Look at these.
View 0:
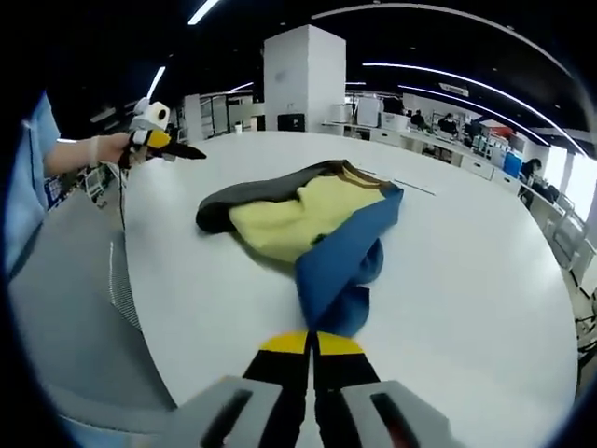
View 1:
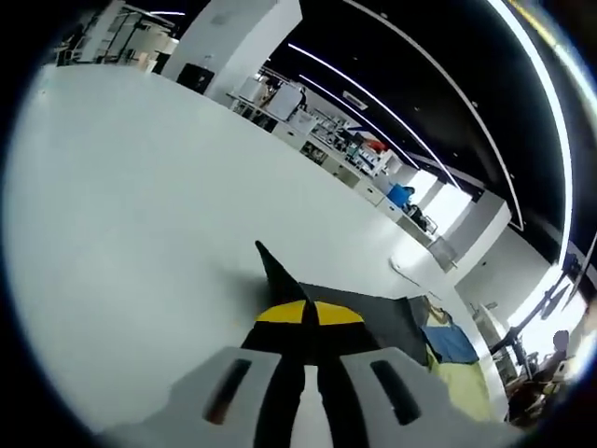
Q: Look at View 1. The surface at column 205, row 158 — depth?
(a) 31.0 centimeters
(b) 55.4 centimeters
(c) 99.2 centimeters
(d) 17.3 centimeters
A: a
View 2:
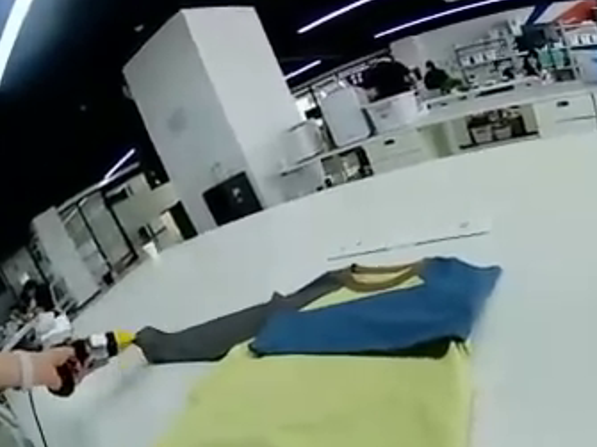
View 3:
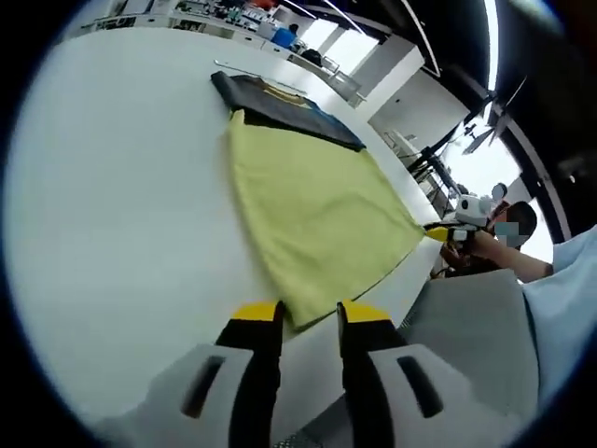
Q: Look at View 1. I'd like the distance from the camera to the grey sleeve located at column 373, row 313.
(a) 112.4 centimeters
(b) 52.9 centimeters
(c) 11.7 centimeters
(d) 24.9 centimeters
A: d
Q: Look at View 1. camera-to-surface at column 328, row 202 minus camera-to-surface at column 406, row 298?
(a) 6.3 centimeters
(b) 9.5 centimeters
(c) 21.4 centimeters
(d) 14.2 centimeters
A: c
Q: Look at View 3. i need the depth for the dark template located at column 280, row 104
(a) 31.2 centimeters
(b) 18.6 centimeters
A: a
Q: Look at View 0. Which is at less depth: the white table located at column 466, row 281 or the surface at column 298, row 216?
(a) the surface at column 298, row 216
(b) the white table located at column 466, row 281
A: b
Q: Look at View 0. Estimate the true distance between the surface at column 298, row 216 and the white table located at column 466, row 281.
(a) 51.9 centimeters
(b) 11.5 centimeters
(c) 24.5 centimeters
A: c
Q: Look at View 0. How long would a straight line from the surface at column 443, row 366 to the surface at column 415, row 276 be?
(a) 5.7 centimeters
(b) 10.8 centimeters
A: b
